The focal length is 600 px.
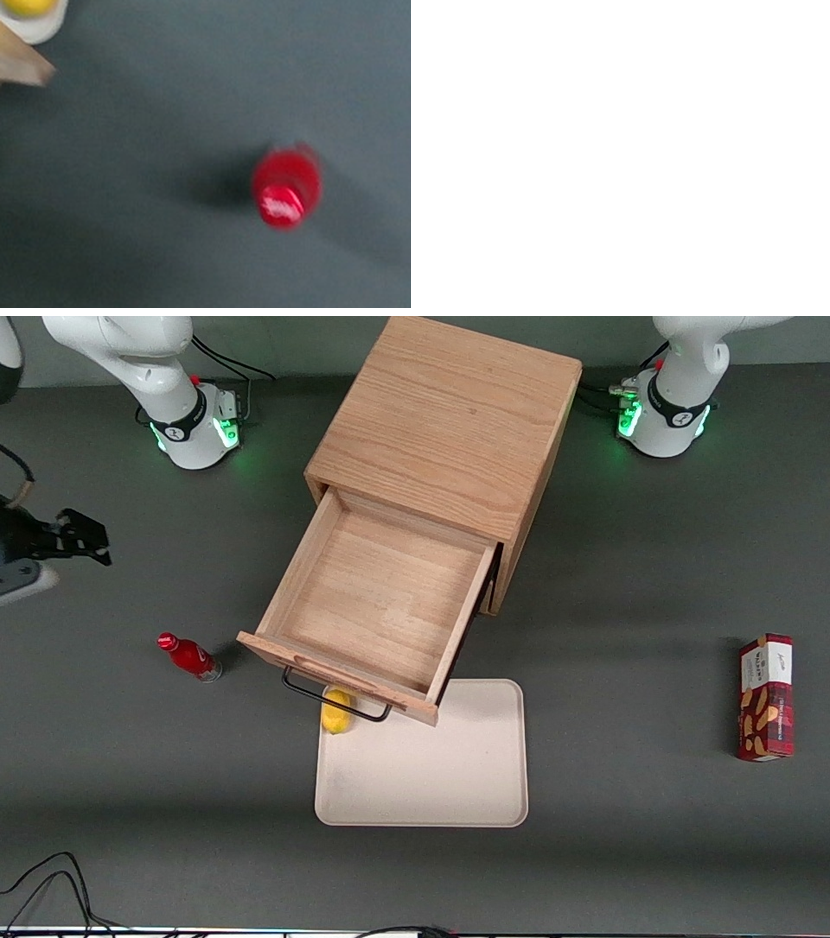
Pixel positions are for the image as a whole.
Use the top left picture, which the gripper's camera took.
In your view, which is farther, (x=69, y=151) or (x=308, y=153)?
(x=69, y=151)

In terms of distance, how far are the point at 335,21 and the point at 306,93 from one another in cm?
6.8

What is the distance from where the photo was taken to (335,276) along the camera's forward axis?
22.21 inches

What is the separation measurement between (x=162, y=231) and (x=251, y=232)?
86mm

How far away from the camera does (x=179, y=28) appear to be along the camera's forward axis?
56.2cm

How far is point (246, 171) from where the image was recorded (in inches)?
22.30

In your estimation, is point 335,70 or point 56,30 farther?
point 56,30

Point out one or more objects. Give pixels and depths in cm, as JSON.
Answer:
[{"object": "red bottle", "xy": [283, 187], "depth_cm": 38.7}]

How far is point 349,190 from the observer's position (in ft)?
1.814

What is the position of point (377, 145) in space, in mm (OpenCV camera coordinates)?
(158, -8, 544)

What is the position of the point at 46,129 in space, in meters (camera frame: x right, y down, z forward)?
(-0.149, -0.021, 0.593)

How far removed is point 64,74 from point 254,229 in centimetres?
22.7

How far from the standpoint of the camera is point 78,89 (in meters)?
0.583

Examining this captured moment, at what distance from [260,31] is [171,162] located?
14.4 centimetres

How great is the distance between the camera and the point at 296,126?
0.554m

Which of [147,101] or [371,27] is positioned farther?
[147,101]

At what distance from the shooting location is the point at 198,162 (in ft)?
1.880

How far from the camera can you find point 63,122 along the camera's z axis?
58.9cm
